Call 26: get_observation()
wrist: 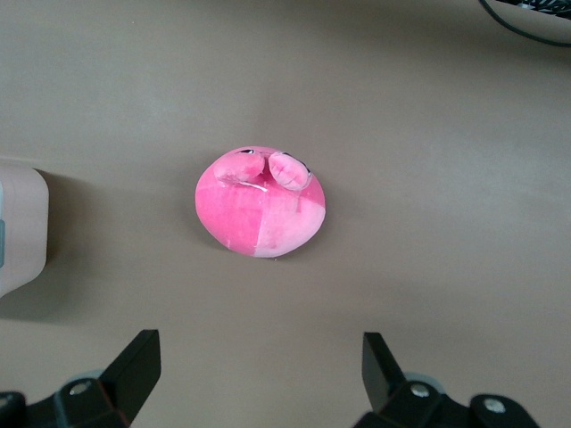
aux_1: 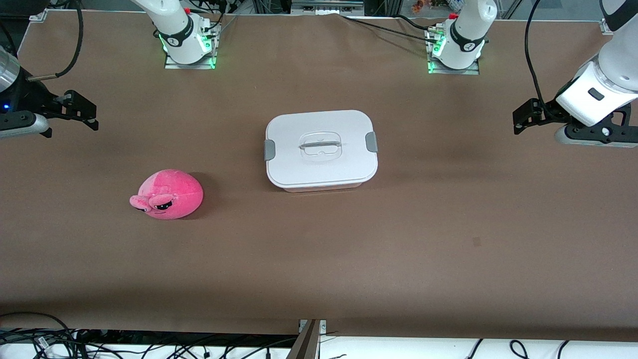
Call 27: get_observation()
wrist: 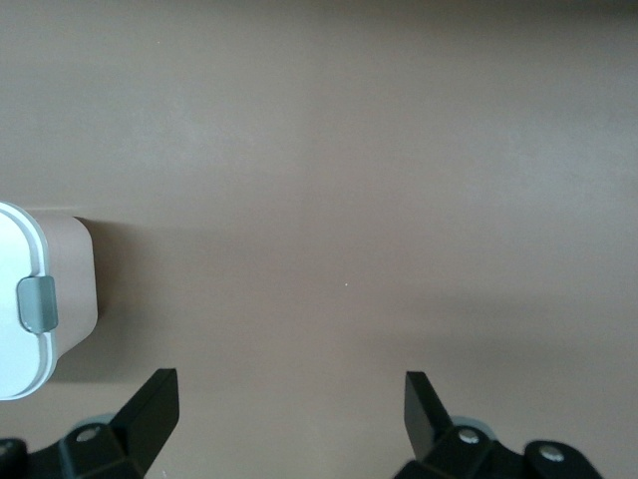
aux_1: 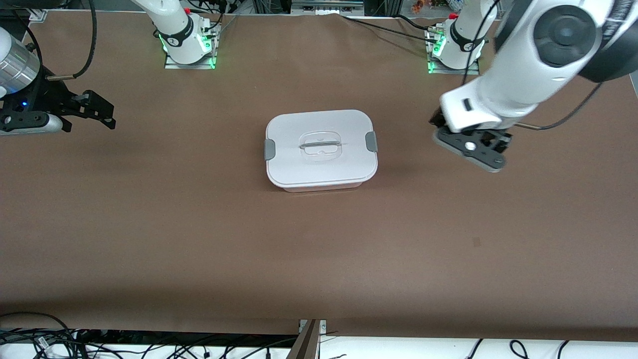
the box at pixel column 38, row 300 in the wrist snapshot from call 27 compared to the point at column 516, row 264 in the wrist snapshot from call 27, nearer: The box at pixel column 38, row 300 in the wrist snapshot from call 27
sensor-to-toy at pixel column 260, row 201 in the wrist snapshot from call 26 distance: 445 millimeters
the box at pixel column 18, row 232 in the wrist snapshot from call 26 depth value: 487 millimeters
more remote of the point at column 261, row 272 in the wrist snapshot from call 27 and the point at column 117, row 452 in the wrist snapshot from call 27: The point at column 261, row 272 in the wrist snapshot from call 27
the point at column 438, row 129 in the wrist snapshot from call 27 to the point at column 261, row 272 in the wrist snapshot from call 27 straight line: 337 millimeters
